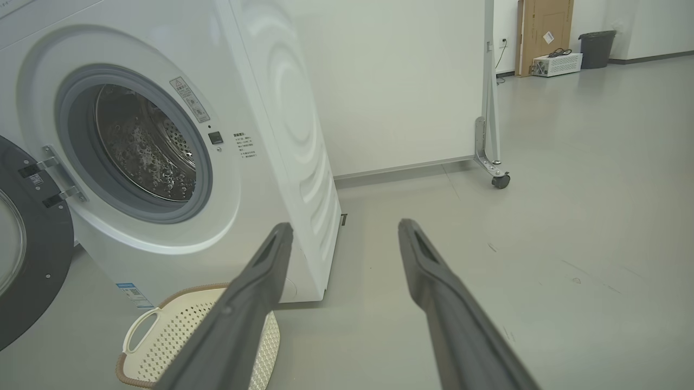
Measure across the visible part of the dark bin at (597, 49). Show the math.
Actual size ~ 27.6 cm
Edges: (580, 51), (611, 48)
Size in the image = sqrt((611 - 580)**2 + (51 - 48)**2) = 31 px
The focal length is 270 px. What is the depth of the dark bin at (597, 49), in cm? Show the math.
Depth = focal length * actual size / size in the image = 270 * 27.6 / 31 = 240.4 cm
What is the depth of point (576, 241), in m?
0.663
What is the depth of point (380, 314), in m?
0.608
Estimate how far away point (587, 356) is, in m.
0.439
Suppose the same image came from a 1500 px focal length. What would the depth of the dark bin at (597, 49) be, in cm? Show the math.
Depth = focal length * actual size / size in the image = 1500 * 27.6 / 31 = 1335.5 cm
